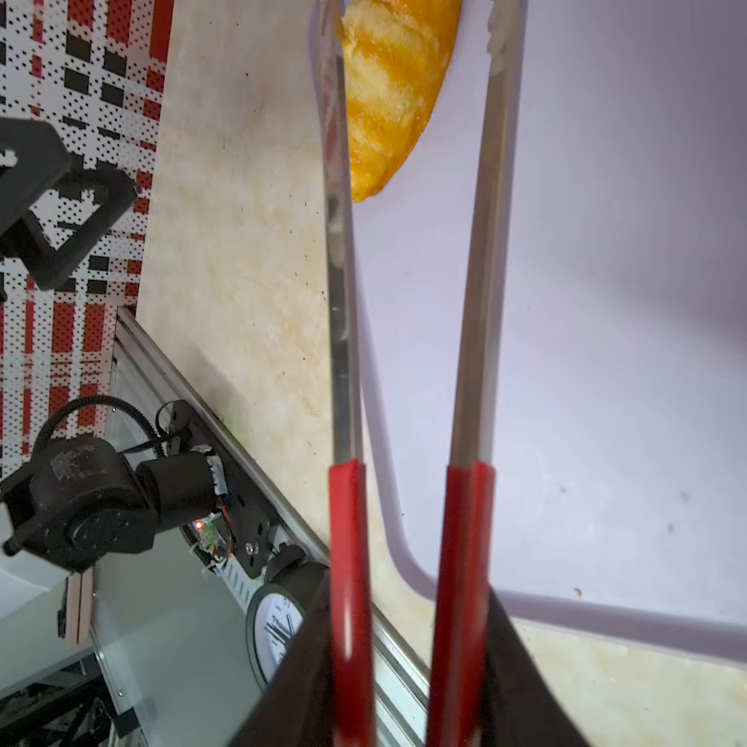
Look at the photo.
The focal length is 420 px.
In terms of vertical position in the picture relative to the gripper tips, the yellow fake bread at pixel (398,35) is further up.
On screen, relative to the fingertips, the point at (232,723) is lower.
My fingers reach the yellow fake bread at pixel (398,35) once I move 0.0 centimeters left, 13.1 centimeters up and 19.3 centimeters forward.
